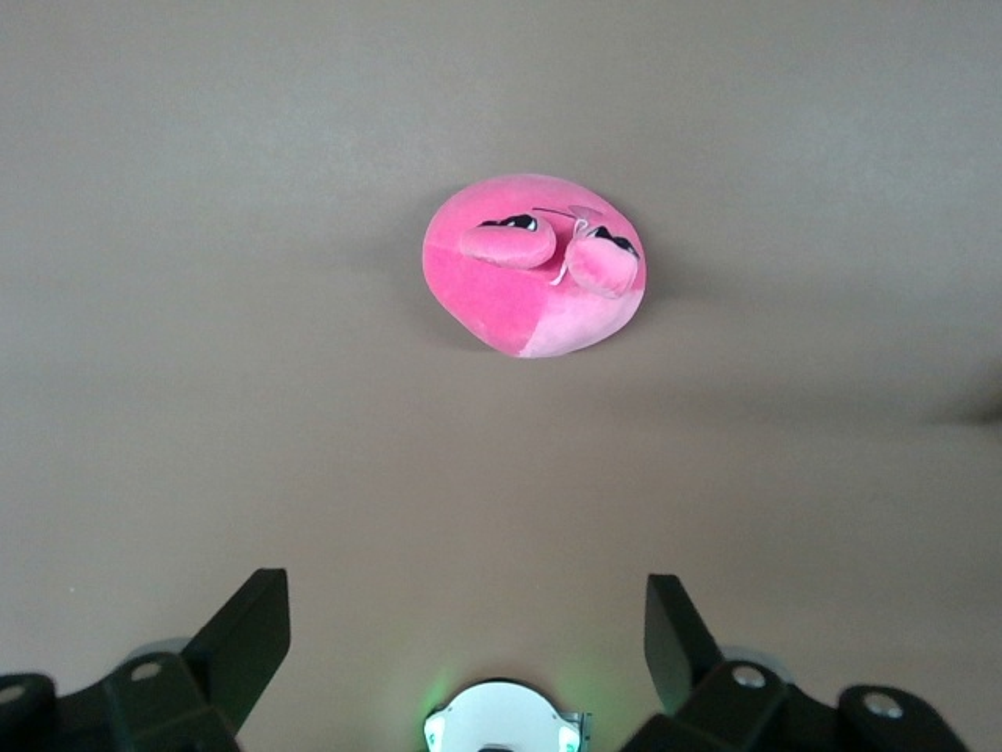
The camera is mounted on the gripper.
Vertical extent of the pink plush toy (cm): 18.3
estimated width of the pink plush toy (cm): 16.4
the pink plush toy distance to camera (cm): 39.1
